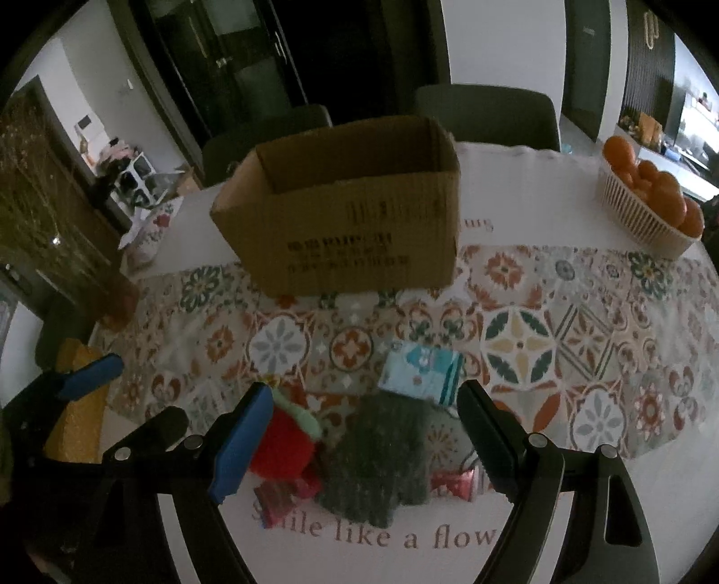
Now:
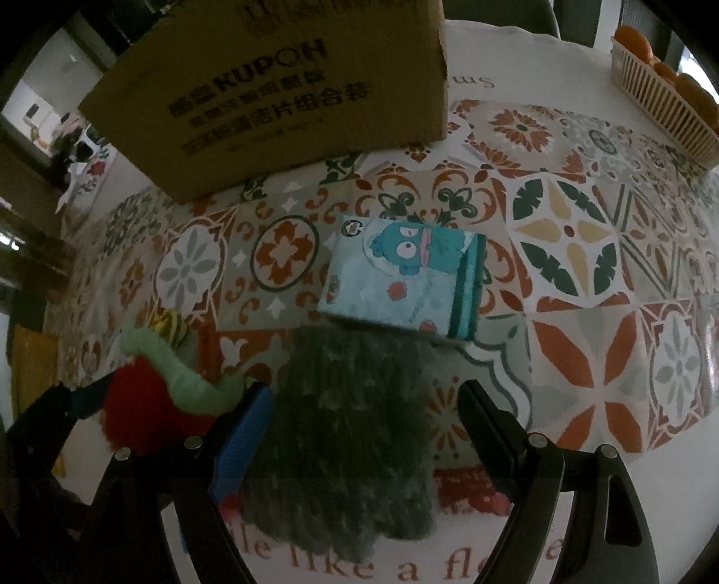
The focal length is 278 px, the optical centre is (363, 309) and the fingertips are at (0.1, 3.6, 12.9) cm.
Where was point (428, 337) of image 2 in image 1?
[430, 403]
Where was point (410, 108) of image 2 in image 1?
[433, 270]
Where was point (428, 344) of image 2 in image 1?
[430, 406]
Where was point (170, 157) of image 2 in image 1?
[278, 270]
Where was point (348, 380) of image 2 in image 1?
[390, 421]
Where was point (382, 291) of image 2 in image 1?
[410, 380]
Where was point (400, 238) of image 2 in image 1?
[420, 355]
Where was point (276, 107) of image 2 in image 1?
[356, 260]
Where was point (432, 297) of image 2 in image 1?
[434, 384]
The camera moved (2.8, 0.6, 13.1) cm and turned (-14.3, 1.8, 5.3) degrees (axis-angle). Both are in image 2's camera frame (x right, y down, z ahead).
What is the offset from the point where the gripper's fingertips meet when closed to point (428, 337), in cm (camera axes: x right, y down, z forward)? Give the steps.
In image 1: (430, 403)
Lens distortion: too large to triangulate
Depth by eye ≈ 11.3 cm
Right of the camera = (x − centre x) × depth ÷ focal length = (428 − 363) × 11.3 ÷ 278 = 2.6 cm
Down from the camera = (y − centre y) × depth ÷ focal length = (337 − 309) × 11.3 ÷ 278 = 1.1 cm
From the fingertips = (right, down, depth) − fingertips = (2.6, 1.1, 11.3) − (0.1, 3.6, 12.9) = (2.5, -2.5, -1.6) cm
Is that point where the fingertips would close? no
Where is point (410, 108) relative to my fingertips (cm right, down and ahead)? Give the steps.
In image 1: (433, 270)
Lens distortion: too large to triangulate
Depth by eye ≈ 13.5 cm
Right of the camera ≈ 2.8 cm
Down from the camera ≈ -12.3 cm
From the fingertips = (right, down, depth) − fingertips = (2.8, -12.3, 13.5) − (0.1, 3.6, 12.9) = (2.7, -15.9, 0.6) cm
Is that point where the fingertips would close? no
